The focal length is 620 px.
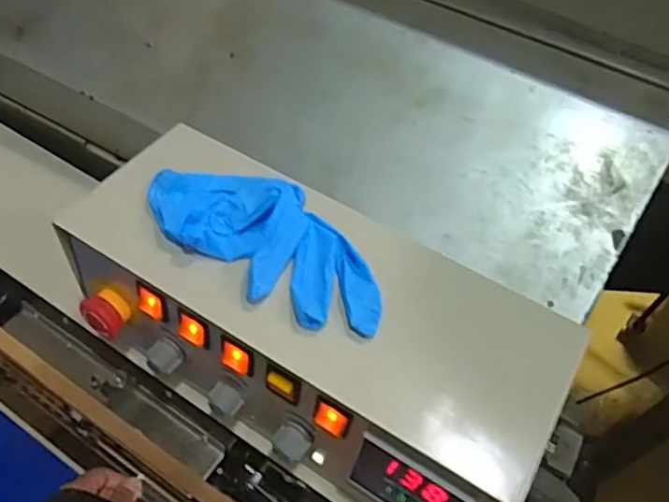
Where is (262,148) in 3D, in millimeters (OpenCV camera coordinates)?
(-67, -95, 572)

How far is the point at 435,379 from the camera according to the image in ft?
1.271

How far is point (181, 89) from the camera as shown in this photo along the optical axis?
23.19 inches

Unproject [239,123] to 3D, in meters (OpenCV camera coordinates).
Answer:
(-0.088, -0.119, 0.577)

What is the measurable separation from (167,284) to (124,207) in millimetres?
73

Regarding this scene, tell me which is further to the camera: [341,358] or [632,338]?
[632,338]

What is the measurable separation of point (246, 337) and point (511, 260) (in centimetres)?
23.7

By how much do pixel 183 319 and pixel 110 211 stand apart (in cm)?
9.3

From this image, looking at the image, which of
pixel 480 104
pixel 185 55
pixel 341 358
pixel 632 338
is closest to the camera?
pixel 341 358

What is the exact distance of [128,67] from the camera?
60.7 centimetres

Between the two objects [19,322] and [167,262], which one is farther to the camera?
[19,322]

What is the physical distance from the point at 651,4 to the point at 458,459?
17.44 inches

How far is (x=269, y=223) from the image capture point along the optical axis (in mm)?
425

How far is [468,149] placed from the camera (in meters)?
0.539

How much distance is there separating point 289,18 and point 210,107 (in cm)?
11.0

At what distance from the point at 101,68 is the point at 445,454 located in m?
0.491

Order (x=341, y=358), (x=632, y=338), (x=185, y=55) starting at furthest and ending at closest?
1. (x=632, y=338)
2. (x=185, y=55)
3. (x=341, y=358)

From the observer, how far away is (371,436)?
0.378 metres

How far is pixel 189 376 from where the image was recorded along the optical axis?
510mm

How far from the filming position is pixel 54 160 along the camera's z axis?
690 mm

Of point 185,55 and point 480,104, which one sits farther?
point 185,55

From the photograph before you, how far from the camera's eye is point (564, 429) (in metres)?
1.068

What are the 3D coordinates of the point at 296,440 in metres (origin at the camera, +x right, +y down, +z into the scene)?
(-0.027, 0.132, 0.433)
